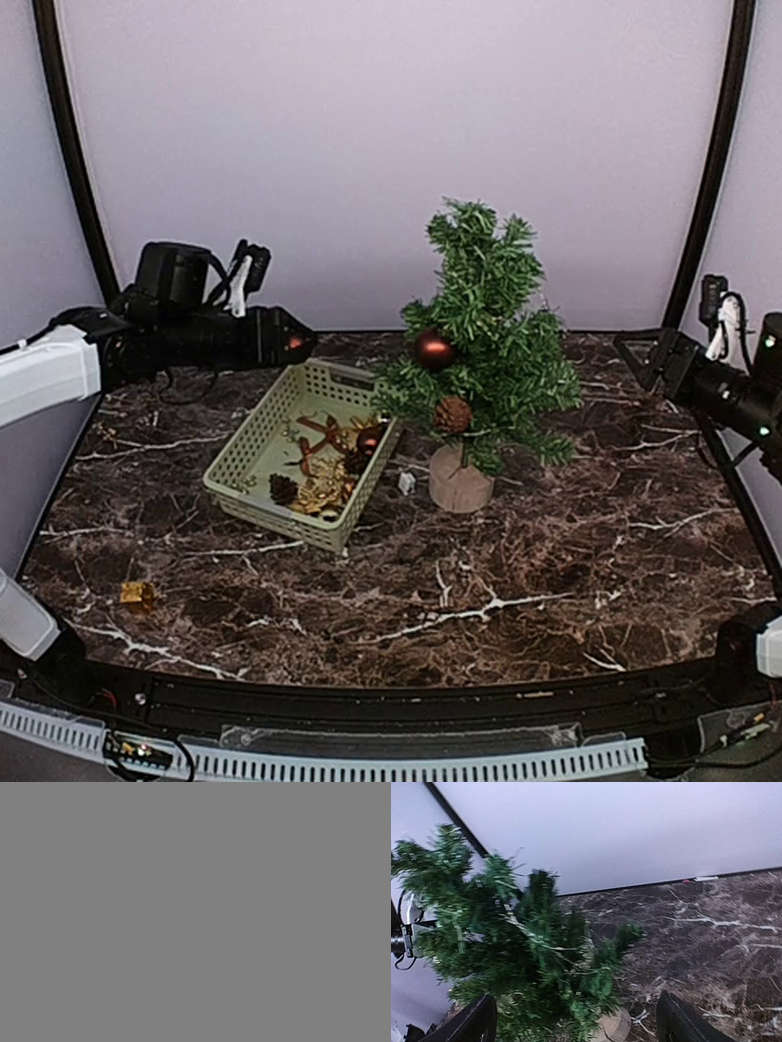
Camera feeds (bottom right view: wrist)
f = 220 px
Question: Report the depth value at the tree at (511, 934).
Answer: 0.211 metres

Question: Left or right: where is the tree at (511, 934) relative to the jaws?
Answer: Left

